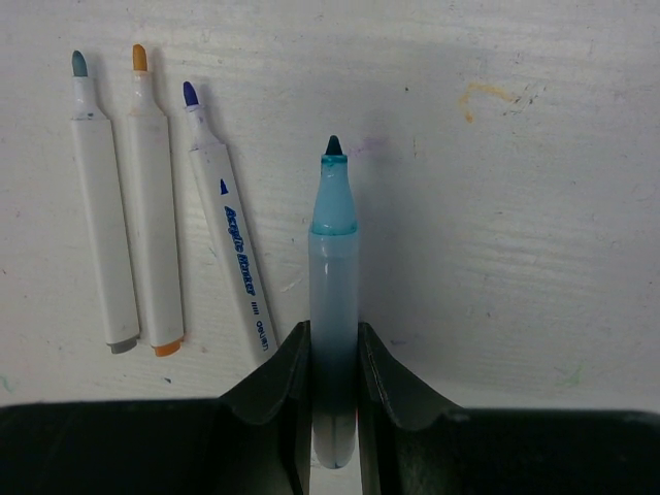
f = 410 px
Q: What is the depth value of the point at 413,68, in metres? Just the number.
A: 0.117
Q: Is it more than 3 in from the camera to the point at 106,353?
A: Yep
